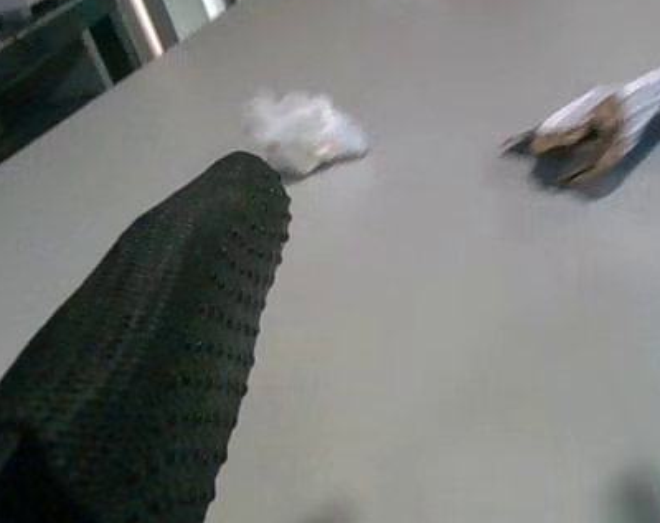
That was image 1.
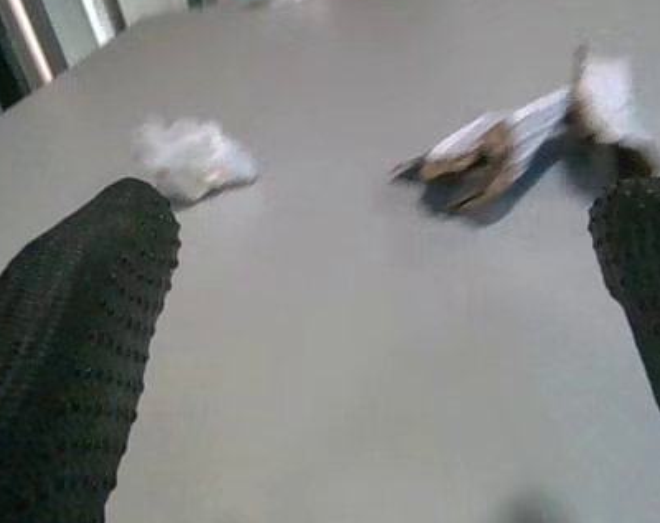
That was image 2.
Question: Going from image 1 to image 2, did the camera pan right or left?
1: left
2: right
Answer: 2

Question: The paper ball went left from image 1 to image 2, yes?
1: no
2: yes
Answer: 2

